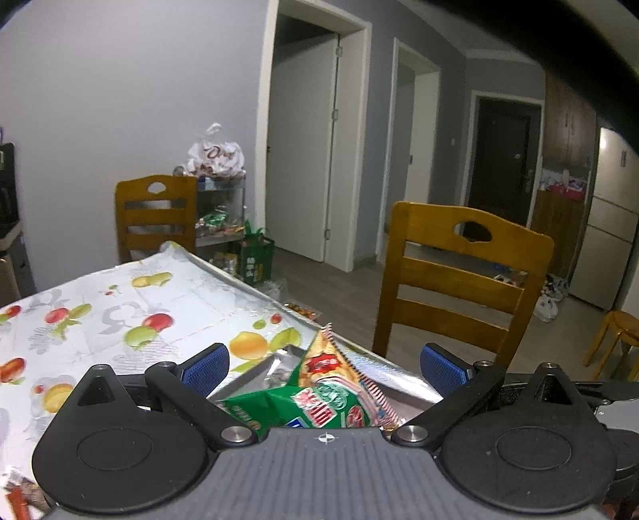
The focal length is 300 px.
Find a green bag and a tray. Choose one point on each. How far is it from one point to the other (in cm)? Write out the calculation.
Green bag: pixel (256, 251), depth: about 161.2 cm
Tray: pixel (287, 358), depth: about 32.6 cm
Gap across the image: about 40.4 cm
Depth gap = 161.2 - 32.6 = 128.6 cm
Straight-line distance = sqrt(gap across the image^2 + depth gap^2) = sqrt(40.4^2 + 128.6^2) = 134.8 cm
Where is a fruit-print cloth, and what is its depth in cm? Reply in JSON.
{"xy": [165, 306], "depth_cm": 45.3}
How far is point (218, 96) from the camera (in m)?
1.28
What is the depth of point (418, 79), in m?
2.78
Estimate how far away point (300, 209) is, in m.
2.70
